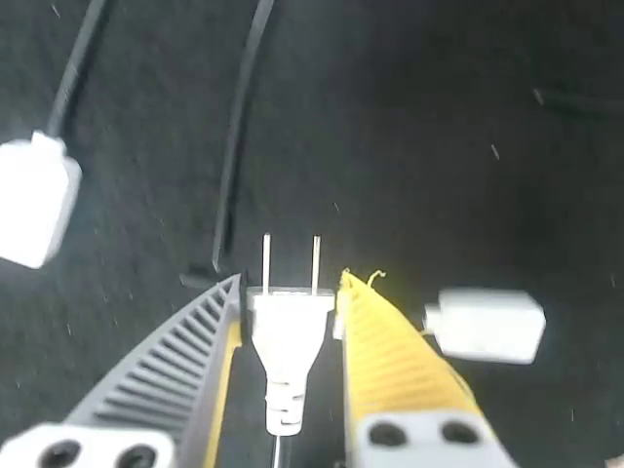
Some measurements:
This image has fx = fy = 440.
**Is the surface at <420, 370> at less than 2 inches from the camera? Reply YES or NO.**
NO

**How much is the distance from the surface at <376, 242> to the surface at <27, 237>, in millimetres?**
160 millimetres

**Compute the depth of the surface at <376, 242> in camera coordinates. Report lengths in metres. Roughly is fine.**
0.22 metres

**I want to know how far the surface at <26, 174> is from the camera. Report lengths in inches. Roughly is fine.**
7 inches

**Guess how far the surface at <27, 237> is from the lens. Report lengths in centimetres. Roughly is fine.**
20 centimetres

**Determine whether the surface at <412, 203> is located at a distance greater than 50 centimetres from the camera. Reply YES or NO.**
NO

